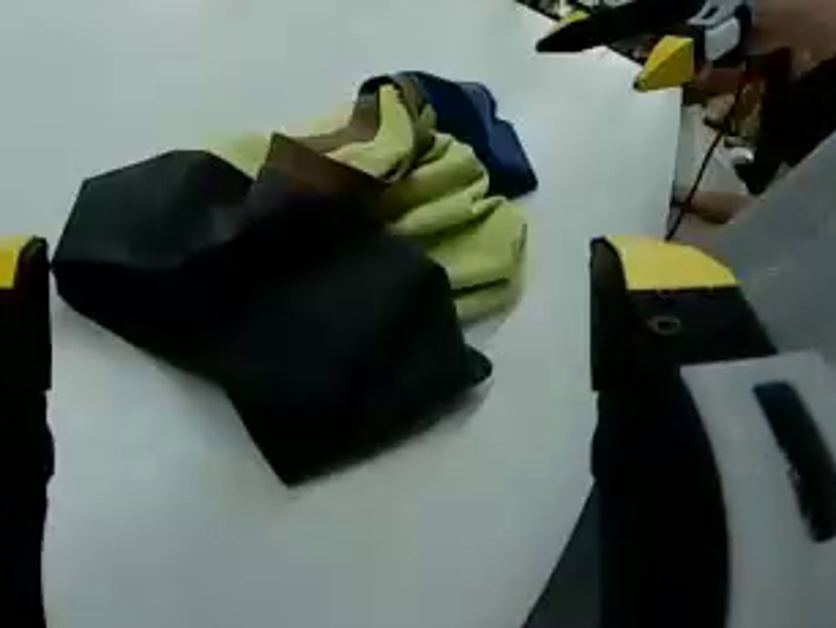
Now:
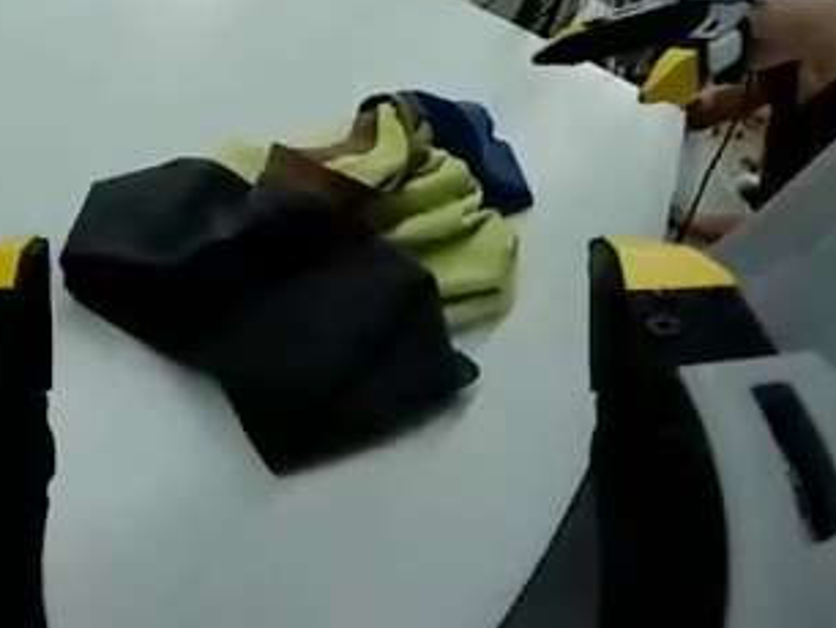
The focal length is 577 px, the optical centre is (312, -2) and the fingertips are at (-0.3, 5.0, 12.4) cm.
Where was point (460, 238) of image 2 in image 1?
[468, 227]
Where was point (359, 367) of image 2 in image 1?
[368, 370]
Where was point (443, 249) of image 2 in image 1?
[452, 240]
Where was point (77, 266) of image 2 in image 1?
[70, 272]
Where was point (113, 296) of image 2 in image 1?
[108, 303]
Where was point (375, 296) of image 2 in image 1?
[383, 291]
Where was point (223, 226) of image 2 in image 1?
[223, 225]
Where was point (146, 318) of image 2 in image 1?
[144, 325]
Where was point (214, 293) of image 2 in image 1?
[215, 296]
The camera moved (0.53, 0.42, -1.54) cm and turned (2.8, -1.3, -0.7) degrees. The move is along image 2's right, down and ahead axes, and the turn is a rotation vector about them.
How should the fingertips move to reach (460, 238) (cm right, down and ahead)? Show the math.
Same point in image 1: (468, 227)
Lens distortion: too large to triangulate
Estimated depth ≈ 27.5 cm
Right of the camera ≈ 7.7 cm
Down from the camera ≈ 12.5 cm
From the fingertips = (right, down, depth) - fingertips = (7.7, 12.5, 27.5) - (-0.3, 5.0, 12.4) = (8.0, 7.5, 15.1) cm
If I closed now, would that point be between the fingertips? no
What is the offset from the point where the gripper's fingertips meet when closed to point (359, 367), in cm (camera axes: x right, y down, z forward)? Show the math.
Same point in image 1: (368, 370)
Lens distortion: significant, but it mostly cancels in the depth
Corrected for the turn = (368, 370) rotated by (-2.8, 1.3, 0.7) degrees = (378, 413)
Parallax in y = 413 - 367 = 46 px
Pixels from centre = 413 - (-2) = 415 px
Depth = (focal length * move down - pixels from centre * move ahead) / parallax = (577 * 0.42 - 415 * (-1.54)) / 46 = (242.34 - (-639.1)) / 46 = 881.44 / 46 = 19.2 cm
Right of the camera ≈ 1.8 cm
Down from the camera ≈ 14.5 cm
From the fingertips = (right, down, depth) - fingertips = (1.8, 14.5, 19.2) - (-0.3, 5.0, 12.4) = (2.1, 9.5, 6.8) cm
If I closed now, would that point be between the fingertips? no
